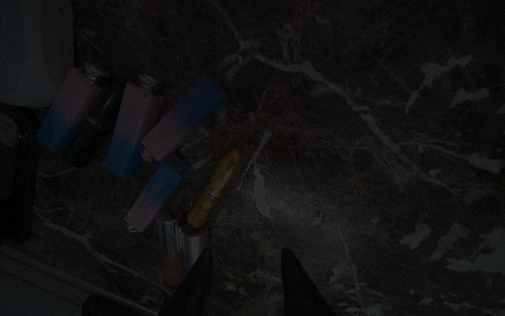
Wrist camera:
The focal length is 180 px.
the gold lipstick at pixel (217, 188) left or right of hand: Left
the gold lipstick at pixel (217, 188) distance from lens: 0.136 m
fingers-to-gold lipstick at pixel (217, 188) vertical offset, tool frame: Up: 0.006 m
